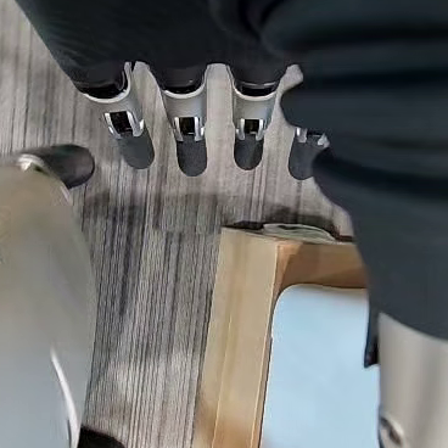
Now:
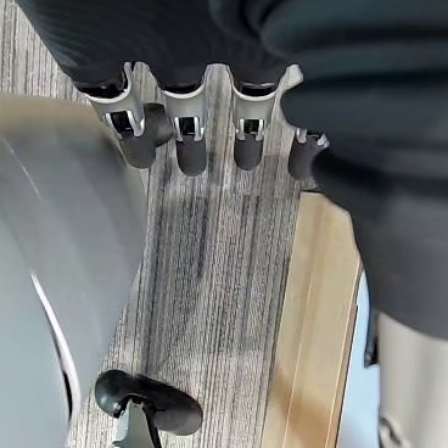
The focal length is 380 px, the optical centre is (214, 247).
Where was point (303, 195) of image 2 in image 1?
[224, 231]
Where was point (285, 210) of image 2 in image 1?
[207, 243]
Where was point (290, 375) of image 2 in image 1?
[214, 405]
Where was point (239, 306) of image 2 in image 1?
[164, 338]
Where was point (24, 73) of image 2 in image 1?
out of view
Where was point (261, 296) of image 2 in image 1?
[185, 327]
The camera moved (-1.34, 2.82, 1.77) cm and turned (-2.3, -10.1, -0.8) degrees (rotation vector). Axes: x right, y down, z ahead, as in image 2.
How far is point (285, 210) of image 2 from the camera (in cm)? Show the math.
Match in image 1: (207, 243)
Lens distortion: small
Without the rotation = (207, 243) rotated by (2.3, 10.1, 0.8) degrees = (275, 228)
Parallax in y = 228 − 210 = 18 px
Pixels from centre = 228 − 247 = -19 px
Depth = (focal length × move down − pixels from centre × move ahead) / parallax = (380 × 2.82 − (-19) × 1.77) / 18 = (1071.6 − (-33.63)) / 18 = 1105.23 / 18 = 61.4 cm
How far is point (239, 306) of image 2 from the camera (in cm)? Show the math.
Match in image 1: (164, 338)
Lens distortion: small
Without the rotation = (164, 338) rotated by (2.3, 10.1, 0.8) degrees = (230, 321)
Parallax in y = 321 − 306 = 15 px
Pixels from centre = 321 − 247 = 74 px
Depth = (focal length × move down − pixels from centre × move ahead) / parallax = (380 × 2.82 − 74 × 1.77) / 15 = (1071.6 − 130.98) / 15 = 940.62 / 15 = 62.7 cm
